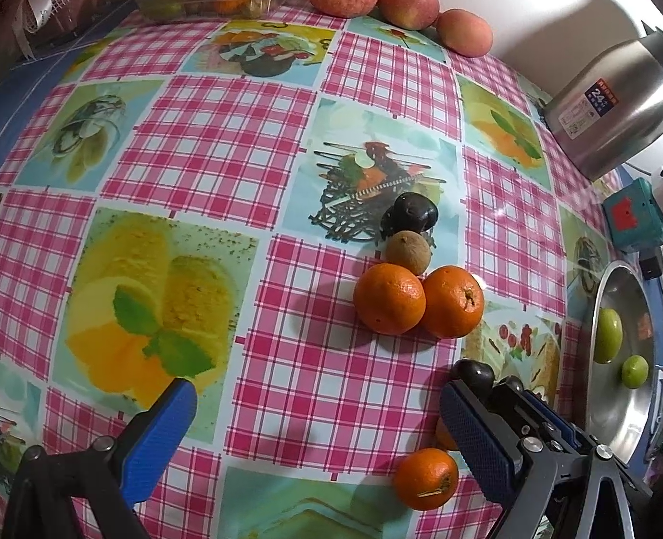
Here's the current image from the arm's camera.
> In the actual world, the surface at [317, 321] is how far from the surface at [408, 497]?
10.8 centimeters
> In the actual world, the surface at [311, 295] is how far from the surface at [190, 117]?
15.4 centimeters
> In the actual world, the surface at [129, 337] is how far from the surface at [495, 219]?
25.7 centimeters
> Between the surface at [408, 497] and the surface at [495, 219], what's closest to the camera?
the surface at [408, 497]
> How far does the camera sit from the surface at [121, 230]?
14.5 centimeters
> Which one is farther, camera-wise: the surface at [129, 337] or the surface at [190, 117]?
the surface at [190, 117]
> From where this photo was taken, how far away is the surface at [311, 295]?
15.9 centimeters
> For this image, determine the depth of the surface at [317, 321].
15.5 centimeters
